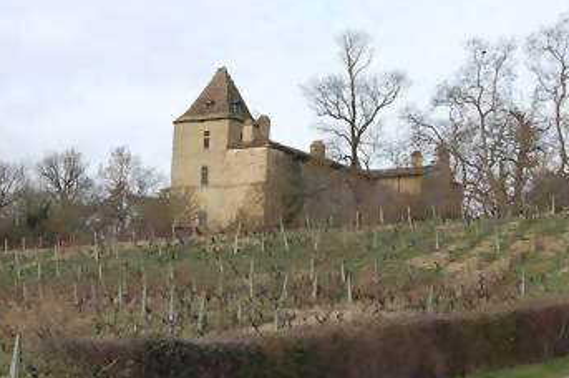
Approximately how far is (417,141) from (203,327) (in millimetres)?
38780

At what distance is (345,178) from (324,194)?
1836 mm

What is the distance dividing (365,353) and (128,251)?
2999 centimetres

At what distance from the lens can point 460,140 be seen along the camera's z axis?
2261 inches

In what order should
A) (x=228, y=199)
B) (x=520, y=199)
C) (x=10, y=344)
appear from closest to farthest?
(x=10, y=344) → (x=520, y=199) → (x=228, y=199)

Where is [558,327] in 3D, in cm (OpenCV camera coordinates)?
(683, 346, 2339)

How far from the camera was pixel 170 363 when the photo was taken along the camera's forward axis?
13.9 metres

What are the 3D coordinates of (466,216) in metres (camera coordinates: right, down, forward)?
(9.01, 1.36, 46.14)

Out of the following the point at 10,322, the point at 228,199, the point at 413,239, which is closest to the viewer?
the point at 10,322

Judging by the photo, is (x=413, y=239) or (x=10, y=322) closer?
(x=10, y=322)

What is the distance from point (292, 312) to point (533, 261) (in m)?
15.2

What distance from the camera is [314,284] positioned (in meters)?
29.1

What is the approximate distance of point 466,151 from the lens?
188 ft

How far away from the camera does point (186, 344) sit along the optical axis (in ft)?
46.6

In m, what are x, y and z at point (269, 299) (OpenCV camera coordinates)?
(-0.45, 3.33, 27.99)

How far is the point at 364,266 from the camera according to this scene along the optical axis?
38.1 metres

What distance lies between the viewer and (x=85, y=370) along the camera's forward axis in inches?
526

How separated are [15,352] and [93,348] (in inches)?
158

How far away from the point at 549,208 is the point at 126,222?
35781 mm

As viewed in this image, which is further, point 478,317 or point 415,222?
point 415,222

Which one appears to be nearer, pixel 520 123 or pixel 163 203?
pixel 520 123

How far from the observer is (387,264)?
38215 mm

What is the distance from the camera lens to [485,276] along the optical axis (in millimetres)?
34583
